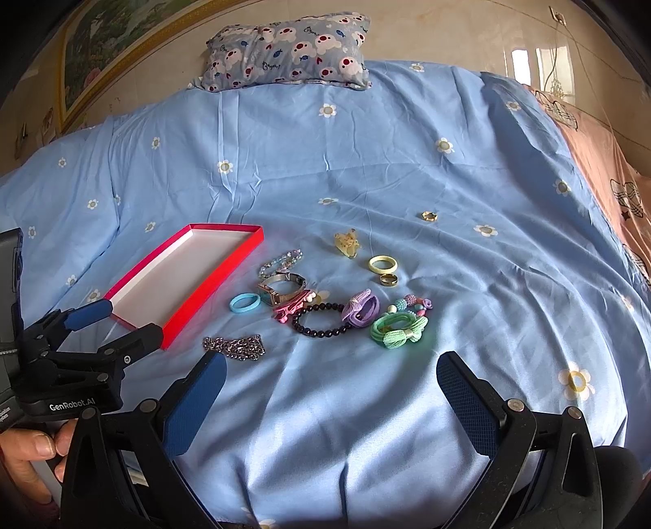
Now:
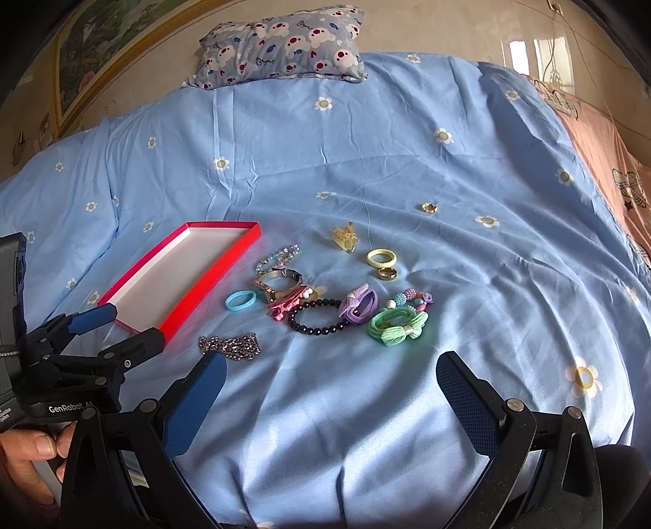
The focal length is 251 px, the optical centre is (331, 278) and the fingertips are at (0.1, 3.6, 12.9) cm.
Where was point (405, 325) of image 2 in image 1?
[406, 329]
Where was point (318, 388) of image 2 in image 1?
[322, 388]
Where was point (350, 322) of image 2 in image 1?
[352, 325]
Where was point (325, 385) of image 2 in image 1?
[329, 385]
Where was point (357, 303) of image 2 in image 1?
[360, 308]
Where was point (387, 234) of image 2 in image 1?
[388, 242]
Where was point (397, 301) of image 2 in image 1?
[398, 306]
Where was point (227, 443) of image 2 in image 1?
[232, 440]
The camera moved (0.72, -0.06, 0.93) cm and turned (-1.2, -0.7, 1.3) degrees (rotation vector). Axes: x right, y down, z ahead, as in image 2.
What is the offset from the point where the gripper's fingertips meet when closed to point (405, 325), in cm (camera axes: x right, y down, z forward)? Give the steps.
Match in image 1: (406, 329)
Lens distortion: small
With the camera's turn undone = (406, 329) rotated by (1.2, 0.7, -1.3) degrees = (410, 322)
Shift in x = 410 − 405 = 5 px, too small to triangulate
Estimated depth ≈ 20.8 cm
Right of the camera ≈ 6.4 cm
Down from the camera ≈ 4.0 cm
From the fingertips = (right, down, depth) − fingertips = (6.4, 4.0, 20.8) − (0.1, 3.6, 12.9) = (6.3, 0.4, 7.9) cm
Between the fingers? no
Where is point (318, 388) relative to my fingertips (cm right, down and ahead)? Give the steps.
Match in image 1: (322, 388)
Lens distortion: small
With the camera's turn undone = (322, 388) rotated by (1.2, 0.7, -1.3) degrees = (328, 382)
Shift in x = 328 − 318 = 10 px
Pixels from centre = 328 − 331 = -3 px
Depth = (focal length × move right − pixels from centre × move ahead) / shift = (251 × 0.72 − (-3) × 0.93) / 10 = (180.72 − (-2.79)) / 10 = 183.51 / 10 = 18.4 cm
Right of the camera ≈ -1.0 cm
Down from the camera ≈ 8.6 cm
From the fingertips = (right, down, depth) − fingertips = (-1.0, 8.6, 18.4) − (0.1, 3.6, 12.9) = (-1.1, 5.0, 5.5) cm
Between the fingers? no
